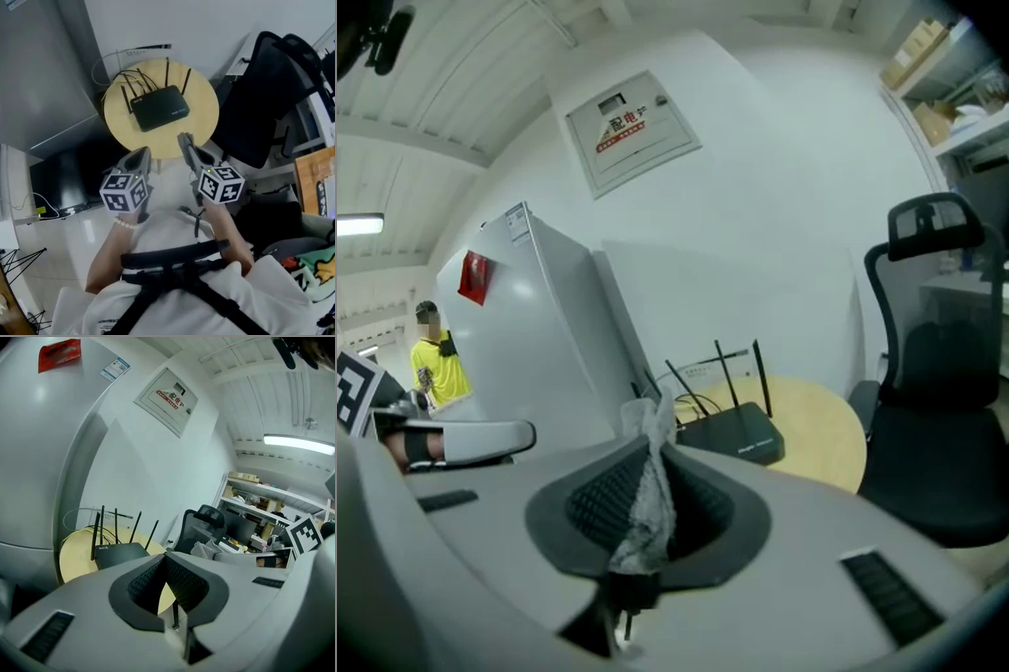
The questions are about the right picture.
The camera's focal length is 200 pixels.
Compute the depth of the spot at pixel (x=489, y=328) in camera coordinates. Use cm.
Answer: 49.1cm.
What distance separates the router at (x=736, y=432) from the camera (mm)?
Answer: 412mm.
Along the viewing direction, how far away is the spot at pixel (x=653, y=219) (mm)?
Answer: 693mm.
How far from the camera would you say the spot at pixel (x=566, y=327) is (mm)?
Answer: 519mm.
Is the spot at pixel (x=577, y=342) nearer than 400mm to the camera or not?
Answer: No.
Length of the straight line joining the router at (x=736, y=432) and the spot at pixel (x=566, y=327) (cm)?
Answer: 51.7cm.
